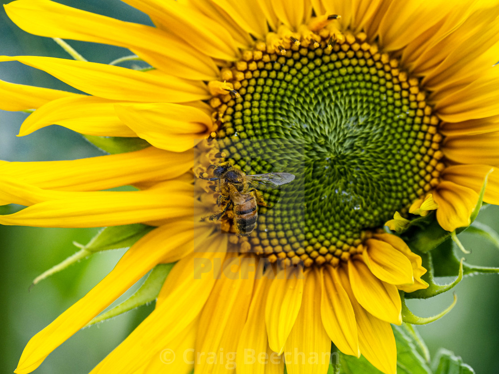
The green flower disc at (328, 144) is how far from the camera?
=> It's 0.120 m away.
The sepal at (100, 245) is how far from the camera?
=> It's 0.114 m away.
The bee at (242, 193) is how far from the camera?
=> It's 0.118 m away.
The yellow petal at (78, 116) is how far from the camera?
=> It's 0.111 m away.
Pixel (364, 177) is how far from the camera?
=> It's 0.122 m away.
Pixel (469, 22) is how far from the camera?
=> It's 0.110 m away.
